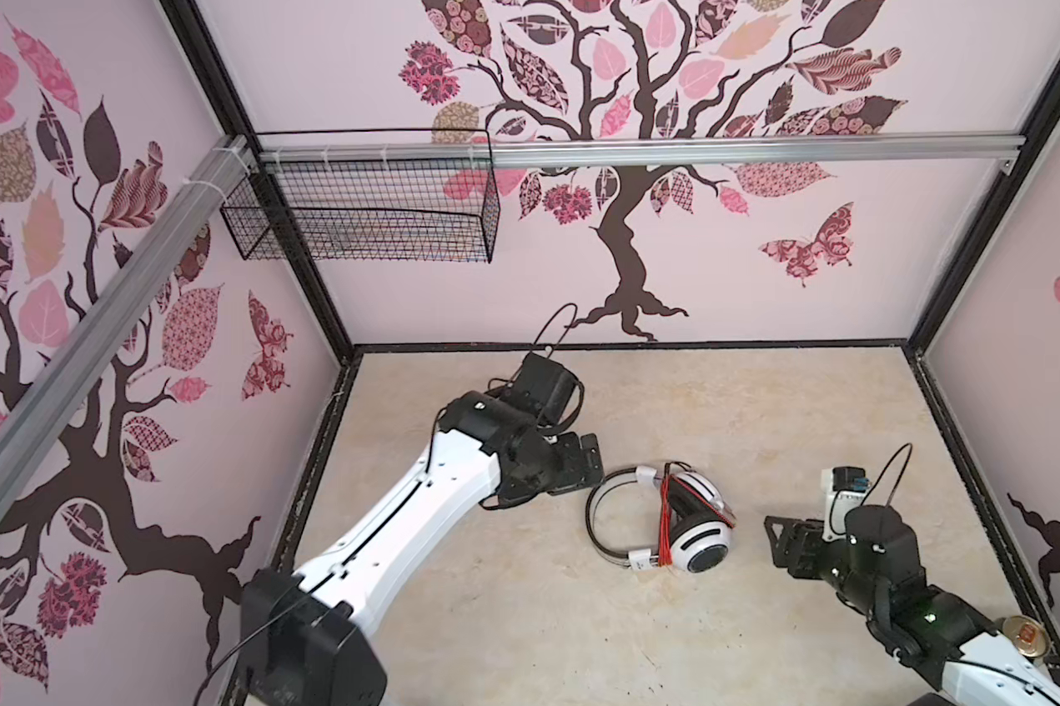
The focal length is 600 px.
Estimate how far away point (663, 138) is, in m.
0.949
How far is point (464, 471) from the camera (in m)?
0.521
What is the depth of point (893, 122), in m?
0.932
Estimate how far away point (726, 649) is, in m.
0.860
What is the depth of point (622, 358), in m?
1.195
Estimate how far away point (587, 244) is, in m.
1.104
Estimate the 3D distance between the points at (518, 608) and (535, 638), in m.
0.052
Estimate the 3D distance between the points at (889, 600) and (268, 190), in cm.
103.6
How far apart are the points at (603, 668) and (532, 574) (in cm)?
17.8
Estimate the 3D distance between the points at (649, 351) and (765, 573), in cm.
50.1
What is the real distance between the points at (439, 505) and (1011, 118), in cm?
102.3
